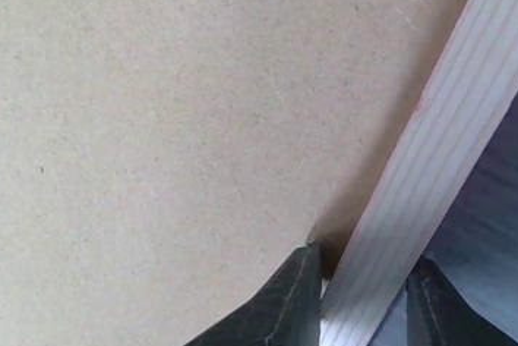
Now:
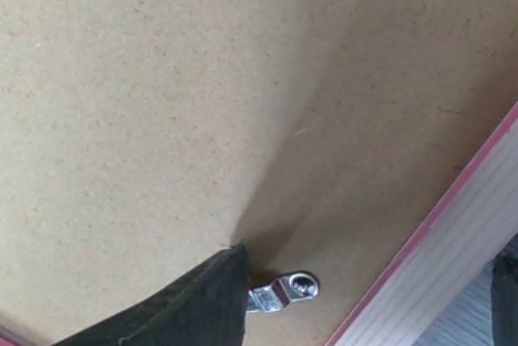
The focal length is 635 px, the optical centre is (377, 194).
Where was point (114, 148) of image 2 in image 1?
out of view
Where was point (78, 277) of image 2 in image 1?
out of view
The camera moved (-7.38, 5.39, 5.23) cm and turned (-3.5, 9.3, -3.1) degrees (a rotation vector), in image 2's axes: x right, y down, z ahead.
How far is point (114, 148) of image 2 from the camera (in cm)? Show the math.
Same point in image 1: out of view, so can't triangulate
Depth ~ 14.2 cm
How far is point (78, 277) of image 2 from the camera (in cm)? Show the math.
Same point in image 1: out of view, so can't triangulate
Depth ~ 16.7 cm
